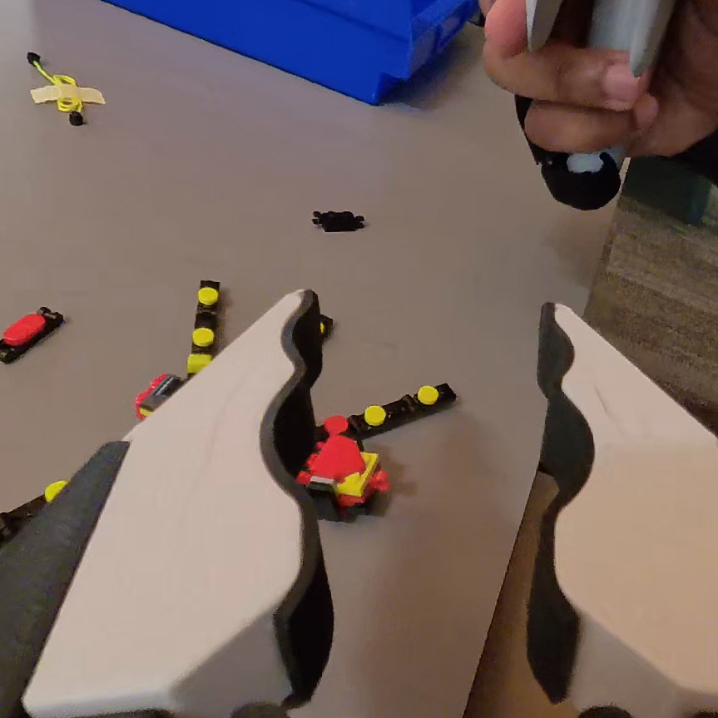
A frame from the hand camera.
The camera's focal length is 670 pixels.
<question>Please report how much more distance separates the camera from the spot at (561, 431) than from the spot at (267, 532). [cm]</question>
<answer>2.1 cm</answer>
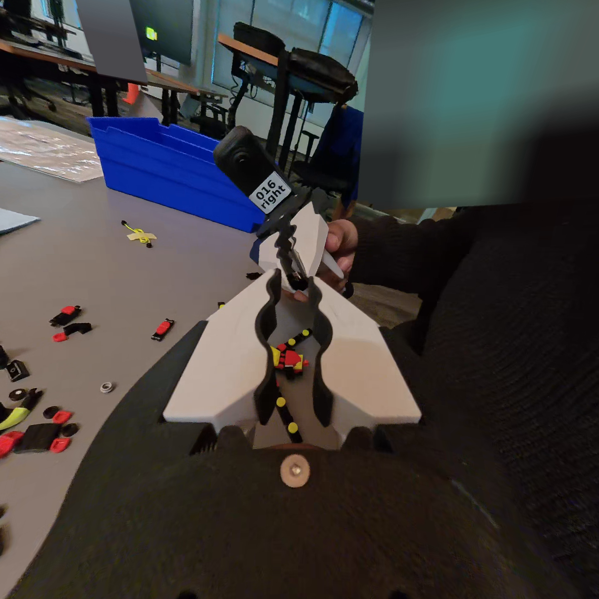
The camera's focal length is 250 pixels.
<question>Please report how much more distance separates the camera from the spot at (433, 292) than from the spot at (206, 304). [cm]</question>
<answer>5.3 cm</answer>
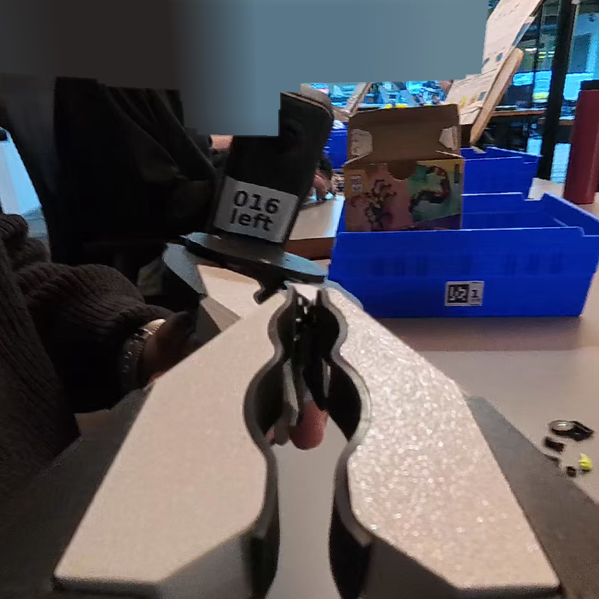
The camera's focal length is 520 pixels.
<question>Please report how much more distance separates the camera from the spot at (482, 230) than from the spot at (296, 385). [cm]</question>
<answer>38.7 cm</answer>
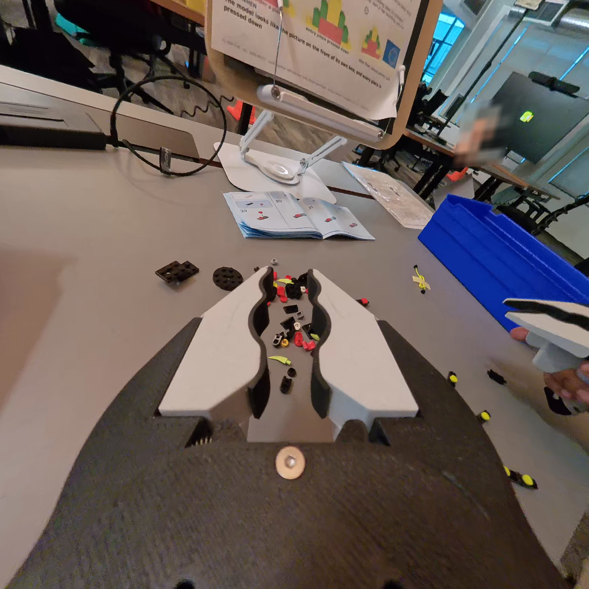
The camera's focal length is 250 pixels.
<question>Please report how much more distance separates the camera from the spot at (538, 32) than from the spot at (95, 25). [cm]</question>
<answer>355.7 cm</answer>
